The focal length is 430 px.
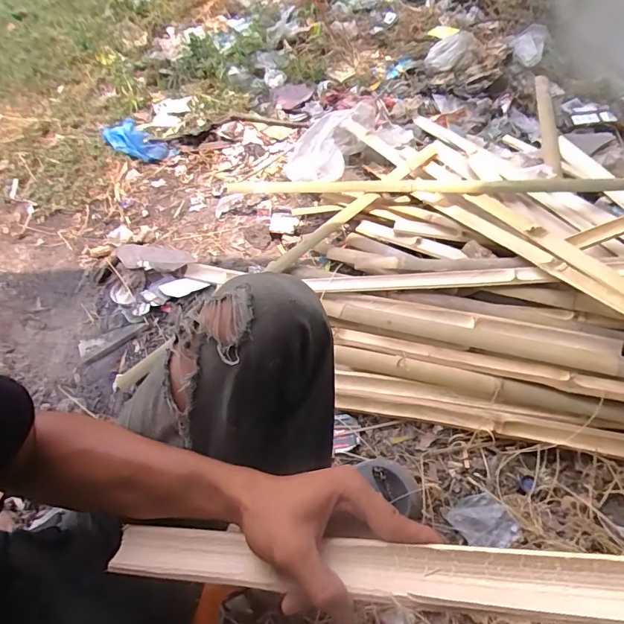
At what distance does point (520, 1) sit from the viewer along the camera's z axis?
159.5 centimetres

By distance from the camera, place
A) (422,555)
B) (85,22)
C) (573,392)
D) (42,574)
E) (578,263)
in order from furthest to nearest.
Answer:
(85,22)
(578,263)
(573,392)
(42,574)
(422,555)

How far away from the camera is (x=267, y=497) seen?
12.78 inches

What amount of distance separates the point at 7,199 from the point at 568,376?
4.709 feet

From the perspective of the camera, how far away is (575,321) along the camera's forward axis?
2.509ft

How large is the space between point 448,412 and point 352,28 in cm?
144.3

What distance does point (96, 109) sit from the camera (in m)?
1.404

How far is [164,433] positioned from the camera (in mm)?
411

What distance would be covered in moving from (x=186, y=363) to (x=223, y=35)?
157.4 cm

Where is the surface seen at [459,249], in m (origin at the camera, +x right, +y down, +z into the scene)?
(0.322, -0.137, 0.944)

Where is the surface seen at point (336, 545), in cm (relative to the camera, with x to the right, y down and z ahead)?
(1.8, 16.9, 31.4)

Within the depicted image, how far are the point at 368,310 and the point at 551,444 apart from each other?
1.295ft

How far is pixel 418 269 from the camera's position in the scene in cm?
87.5

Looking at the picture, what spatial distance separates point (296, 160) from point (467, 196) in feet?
1.557

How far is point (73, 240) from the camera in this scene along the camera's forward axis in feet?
3.679

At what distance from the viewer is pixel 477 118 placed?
132.8cm

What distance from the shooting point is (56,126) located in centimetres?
134.5

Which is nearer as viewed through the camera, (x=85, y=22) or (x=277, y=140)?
(x=277, y=140)

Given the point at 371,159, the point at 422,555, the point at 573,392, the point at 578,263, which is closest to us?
the point at 422,555

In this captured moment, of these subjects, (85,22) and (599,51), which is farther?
(85,22)

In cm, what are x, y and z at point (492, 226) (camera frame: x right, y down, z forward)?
(37.3, -17.6, 89.6)

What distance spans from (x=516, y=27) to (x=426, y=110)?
589mm

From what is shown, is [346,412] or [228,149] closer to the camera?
[346,412]
